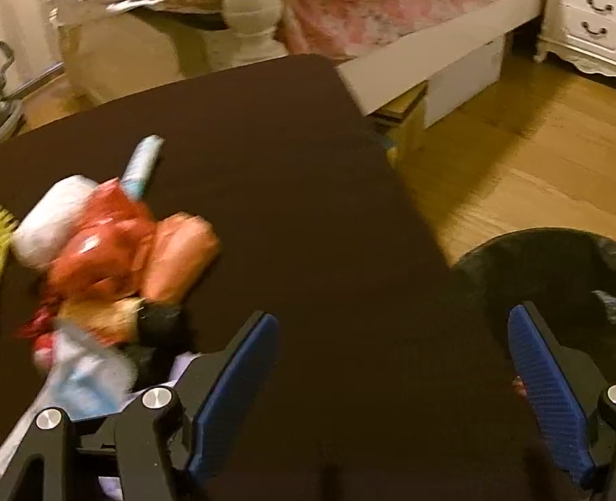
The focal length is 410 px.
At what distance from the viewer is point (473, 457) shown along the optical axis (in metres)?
0.132

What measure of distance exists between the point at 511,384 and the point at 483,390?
0.012 meters

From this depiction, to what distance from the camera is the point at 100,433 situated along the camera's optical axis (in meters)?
0.077

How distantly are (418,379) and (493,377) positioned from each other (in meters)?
0.032

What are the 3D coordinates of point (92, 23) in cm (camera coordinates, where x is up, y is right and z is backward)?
(77.8, -83.7, -118.8)

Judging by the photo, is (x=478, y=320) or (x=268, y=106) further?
(x=268, y=106)

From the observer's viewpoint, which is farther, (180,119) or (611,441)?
(180,119)

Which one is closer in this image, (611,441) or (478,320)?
(611,441)

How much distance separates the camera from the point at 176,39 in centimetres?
74.7

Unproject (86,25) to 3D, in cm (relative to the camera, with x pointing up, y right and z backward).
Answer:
(82.4, -91.9, -126.5)

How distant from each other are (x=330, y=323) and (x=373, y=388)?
3.6 centimetres

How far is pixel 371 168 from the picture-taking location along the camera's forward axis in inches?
9.80

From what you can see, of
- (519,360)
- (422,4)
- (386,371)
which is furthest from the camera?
(422,4)

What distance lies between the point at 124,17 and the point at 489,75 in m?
1.334

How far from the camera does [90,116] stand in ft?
1.197

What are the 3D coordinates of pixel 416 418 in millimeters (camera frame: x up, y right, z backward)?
(-67, 40, -148)

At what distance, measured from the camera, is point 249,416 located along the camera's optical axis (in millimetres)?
159

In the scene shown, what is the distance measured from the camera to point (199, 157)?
0.284 m

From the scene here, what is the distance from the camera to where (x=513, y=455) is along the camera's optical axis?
0.422 feet

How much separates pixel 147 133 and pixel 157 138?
0.038 metres

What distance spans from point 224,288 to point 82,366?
0.275ft

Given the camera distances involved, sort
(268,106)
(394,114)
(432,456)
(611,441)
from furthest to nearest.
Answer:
1. (394,114)
2. (268,106)
3. (432,456)
4. (611,441)

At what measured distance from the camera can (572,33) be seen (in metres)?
1.360
